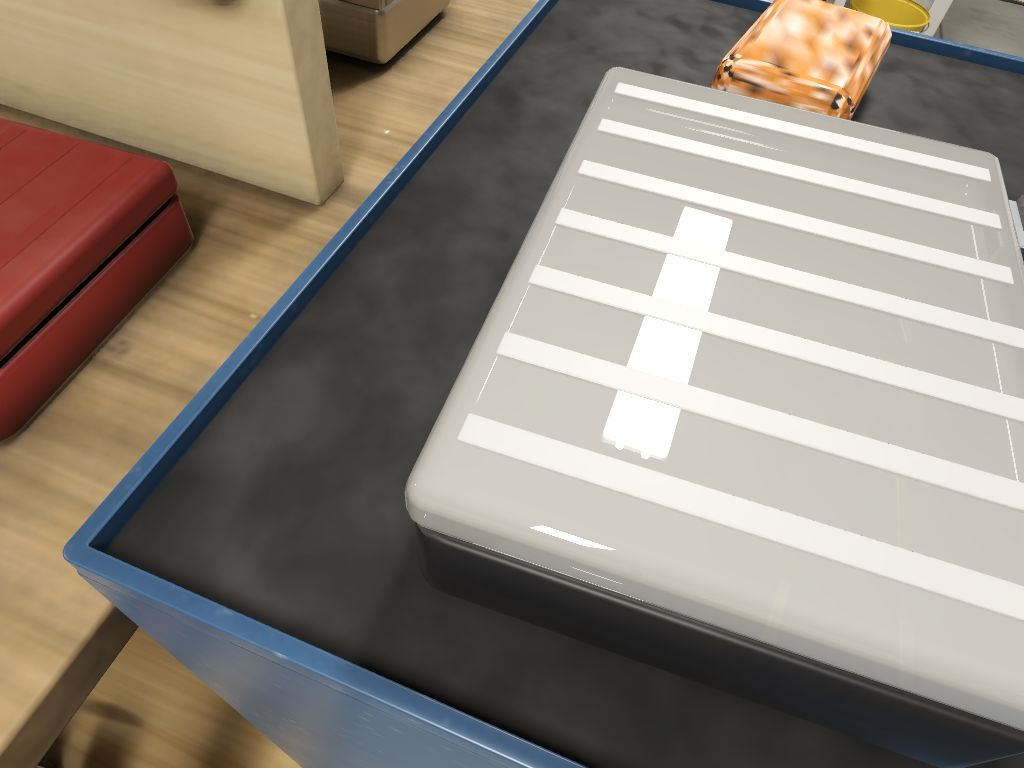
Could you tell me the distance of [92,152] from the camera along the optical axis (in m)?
0.44

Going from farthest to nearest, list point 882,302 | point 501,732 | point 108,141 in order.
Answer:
1. point 108,141
2. point 882,302
3. point 501,732

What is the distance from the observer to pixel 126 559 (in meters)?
0.27

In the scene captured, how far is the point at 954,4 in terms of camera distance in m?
3.12

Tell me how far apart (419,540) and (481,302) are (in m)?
0.17

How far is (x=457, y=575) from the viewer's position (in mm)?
244

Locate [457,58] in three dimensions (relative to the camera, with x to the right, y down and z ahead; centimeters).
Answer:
(-5.7, -34.0, 69.4)

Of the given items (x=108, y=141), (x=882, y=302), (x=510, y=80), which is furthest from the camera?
(x=108, y=141)

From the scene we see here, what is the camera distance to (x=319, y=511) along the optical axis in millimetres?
286

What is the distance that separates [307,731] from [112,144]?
491mm

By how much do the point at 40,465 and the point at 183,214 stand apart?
0.19m

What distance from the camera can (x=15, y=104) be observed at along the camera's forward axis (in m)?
0.57

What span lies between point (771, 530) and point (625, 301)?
10.3 cm

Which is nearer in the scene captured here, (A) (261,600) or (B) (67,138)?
(A) (261,600)

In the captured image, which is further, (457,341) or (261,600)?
(457,341)

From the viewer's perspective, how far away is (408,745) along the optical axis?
0.29 metres

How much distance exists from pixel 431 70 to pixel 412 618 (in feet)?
1.92

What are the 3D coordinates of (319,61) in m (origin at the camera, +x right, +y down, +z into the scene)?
(-0.135, -0.225, 0.464)

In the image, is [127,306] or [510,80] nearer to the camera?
[127,306]

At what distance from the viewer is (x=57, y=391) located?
0.41 m

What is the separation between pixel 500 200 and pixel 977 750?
354 mm

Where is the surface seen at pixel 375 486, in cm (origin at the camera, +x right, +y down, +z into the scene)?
(-6.1, 4.6, 29.5)

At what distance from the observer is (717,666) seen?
0.759ft
